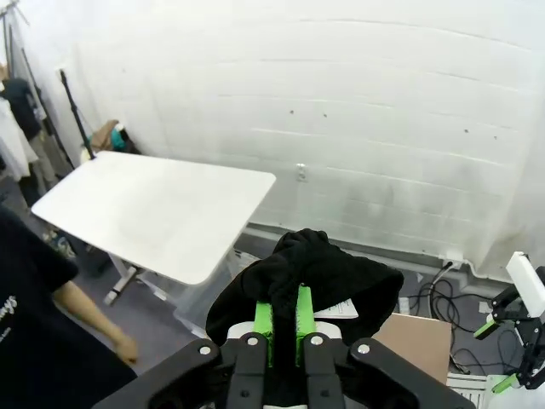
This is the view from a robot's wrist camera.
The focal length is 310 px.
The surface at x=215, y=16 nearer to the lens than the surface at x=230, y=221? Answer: No.
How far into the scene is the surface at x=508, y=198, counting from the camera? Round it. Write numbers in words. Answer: Four feet.
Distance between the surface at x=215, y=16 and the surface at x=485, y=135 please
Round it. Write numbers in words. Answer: Five feet.
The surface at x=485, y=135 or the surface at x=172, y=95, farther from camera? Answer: The surface at x=172, y=95.
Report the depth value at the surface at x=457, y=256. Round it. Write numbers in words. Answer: Five feet.
